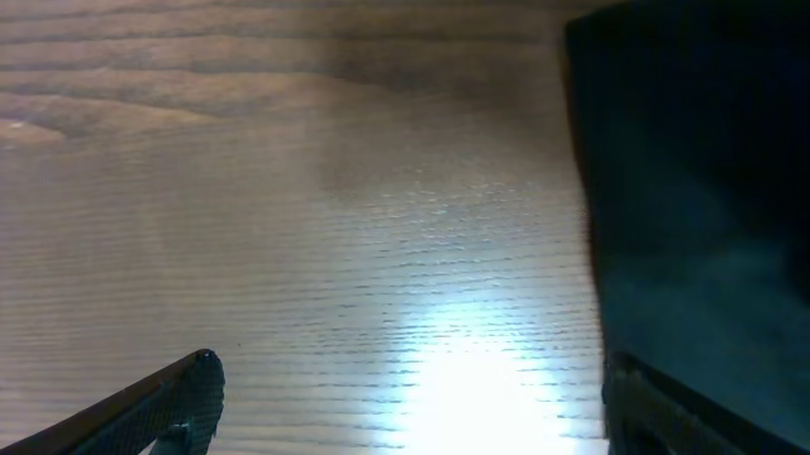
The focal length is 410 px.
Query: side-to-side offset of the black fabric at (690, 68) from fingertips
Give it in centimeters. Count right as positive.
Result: 12
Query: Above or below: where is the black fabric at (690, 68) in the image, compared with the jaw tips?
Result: above
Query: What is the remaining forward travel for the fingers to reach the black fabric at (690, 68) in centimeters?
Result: 11
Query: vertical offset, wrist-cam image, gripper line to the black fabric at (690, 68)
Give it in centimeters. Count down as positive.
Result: -6
